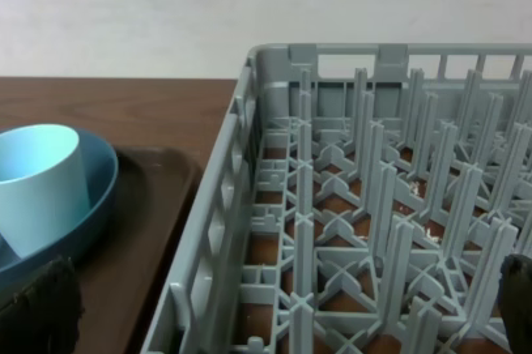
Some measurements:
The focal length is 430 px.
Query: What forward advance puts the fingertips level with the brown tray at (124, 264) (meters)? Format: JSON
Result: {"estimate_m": 0.183}
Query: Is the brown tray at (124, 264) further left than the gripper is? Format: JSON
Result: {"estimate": true}
